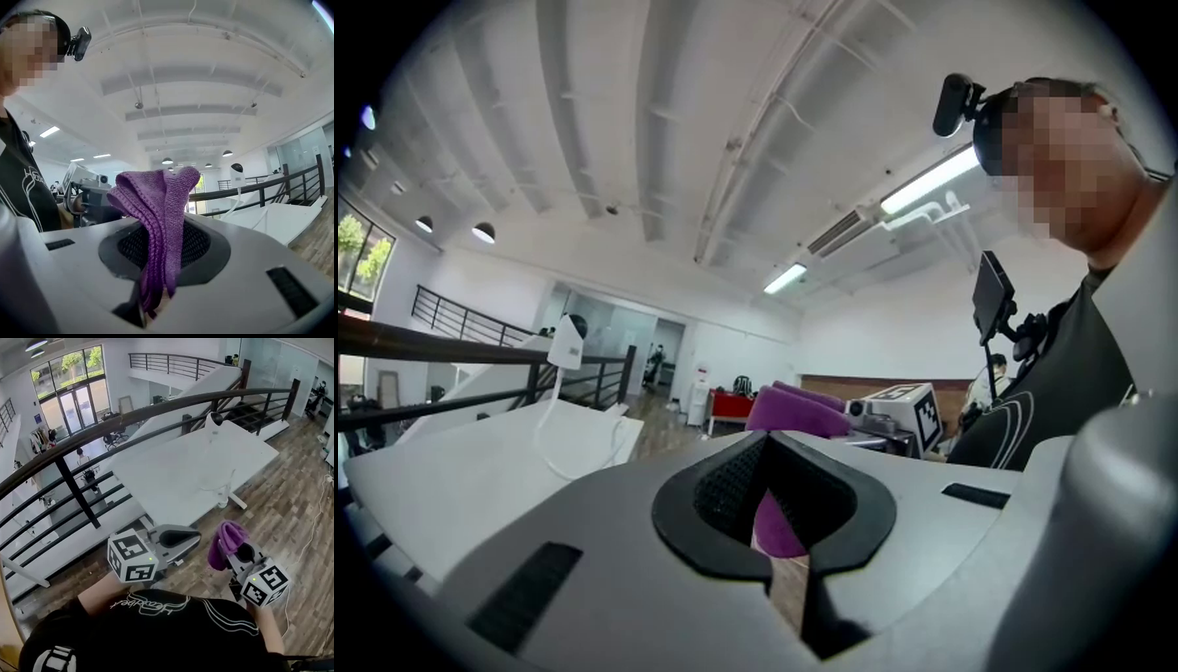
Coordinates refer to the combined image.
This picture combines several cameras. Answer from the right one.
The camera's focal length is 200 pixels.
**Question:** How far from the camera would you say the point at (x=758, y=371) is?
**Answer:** 16 ft

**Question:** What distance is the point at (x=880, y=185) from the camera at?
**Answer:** 6 ft

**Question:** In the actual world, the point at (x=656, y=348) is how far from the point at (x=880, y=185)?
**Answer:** 23 ft

